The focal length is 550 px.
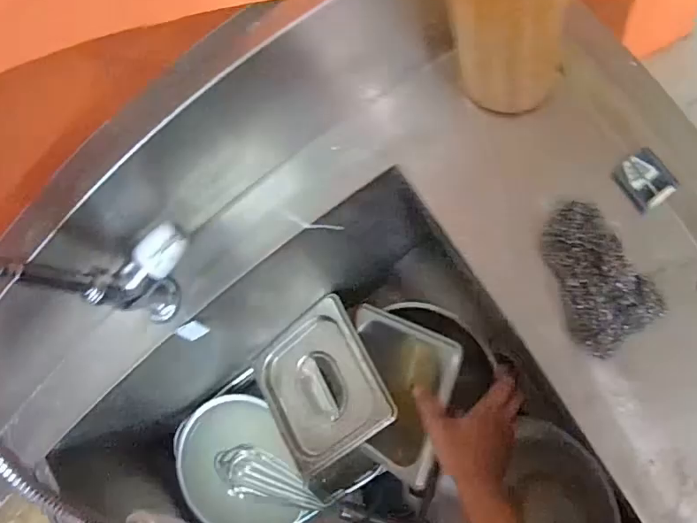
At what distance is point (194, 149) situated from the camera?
485 mm

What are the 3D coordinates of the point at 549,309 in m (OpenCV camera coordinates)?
(0.157, 0.036, 0.404)

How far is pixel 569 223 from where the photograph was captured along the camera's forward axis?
0.407 metres

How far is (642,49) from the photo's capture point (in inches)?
29.85

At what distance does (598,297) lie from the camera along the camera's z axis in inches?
14.59

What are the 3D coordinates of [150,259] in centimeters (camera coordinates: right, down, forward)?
(-16.6, -0.6, 43.3)

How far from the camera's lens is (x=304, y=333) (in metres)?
0.680

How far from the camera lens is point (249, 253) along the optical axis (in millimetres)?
496

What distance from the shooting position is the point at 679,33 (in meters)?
0.713

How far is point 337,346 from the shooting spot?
0.653m

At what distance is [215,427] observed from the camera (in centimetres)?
69.2

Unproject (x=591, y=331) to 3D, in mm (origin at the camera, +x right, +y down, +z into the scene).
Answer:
(179, 49, 372)
